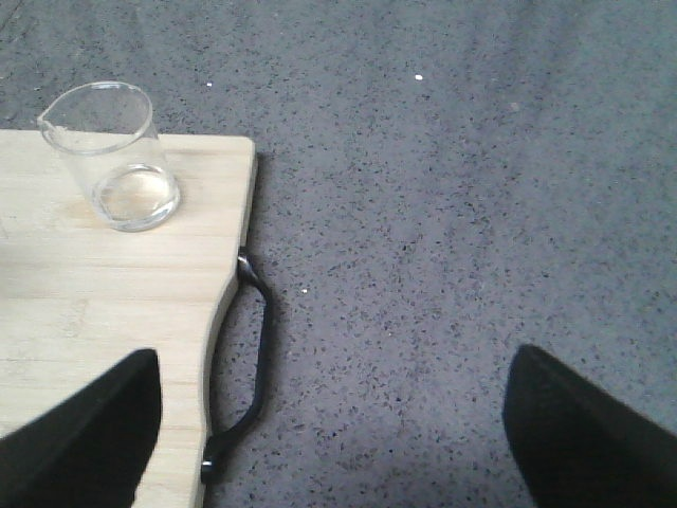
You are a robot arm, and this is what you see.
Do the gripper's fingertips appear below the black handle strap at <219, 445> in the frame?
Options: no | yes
no
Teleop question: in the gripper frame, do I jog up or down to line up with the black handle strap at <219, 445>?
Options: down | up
down
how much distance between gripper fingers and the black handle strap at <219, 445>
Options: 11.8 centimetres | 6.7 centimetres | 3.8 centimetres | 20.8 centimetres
11.8 centimetres
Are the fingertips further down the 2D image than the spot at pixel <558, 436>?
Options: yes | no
no
